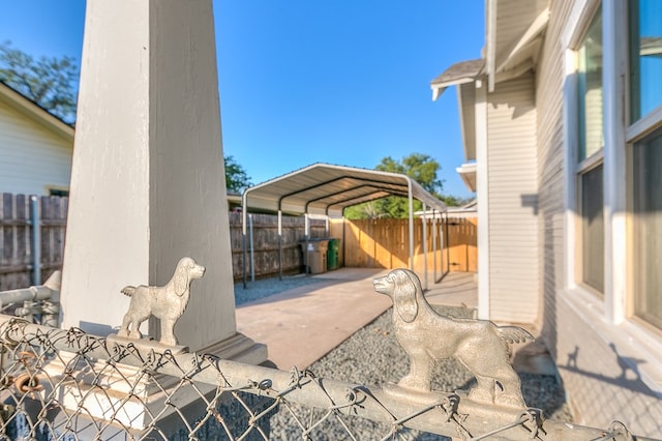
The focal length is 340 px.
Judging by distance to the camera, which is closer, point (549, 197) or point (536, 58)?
point (549, 197)

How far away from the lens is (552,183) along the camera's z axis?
3.82 m

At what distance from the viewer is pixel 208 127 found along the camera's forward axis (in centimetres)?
138

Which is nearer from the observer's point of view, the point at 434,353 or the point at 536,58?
the point at 434,353

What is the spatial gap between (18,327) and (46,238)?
5.34m

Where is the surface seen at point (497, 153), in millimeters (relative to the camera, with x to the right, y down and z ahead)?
(2478, -996, 5121)

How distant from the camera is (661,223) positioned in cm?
157

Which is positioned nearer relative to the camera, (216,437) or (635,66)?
(216,437)

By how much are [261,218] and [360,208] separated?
52.8ft

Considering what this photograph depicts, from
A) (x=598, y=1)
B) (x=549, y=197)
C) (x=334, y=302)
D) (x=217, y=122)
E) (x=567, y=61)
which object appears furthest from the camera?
(x=334, y=302)

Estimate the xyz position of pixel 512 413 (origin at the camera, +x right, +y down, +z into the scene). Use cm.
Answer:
(31, 33, 59)

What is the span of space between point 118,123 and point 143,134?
0.14 m

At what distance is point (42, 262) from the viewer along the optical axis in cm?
523

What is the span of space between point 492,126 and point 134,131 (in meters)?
5.16

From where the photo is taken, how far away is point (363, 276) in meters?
10.7

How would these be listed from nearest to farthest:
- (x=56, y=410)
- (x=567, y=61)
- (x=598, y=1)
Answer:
(x=56, y=410), (x=598, y=1), (x=567, y=61)

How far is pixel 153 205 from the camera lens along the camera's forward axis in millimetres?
1127

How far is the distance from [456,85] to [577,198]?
2756mm

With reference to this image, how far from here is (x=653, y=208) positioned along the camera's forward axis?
1.64m

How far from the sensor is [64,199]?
5742mm

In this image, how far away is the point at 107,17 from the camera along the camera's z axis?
4.21ft

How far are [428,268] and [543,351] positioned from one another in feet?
27.2

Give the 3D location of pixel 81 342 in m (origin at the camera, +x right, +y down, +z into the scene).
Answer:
(-0.74, 0.36, 1.02)
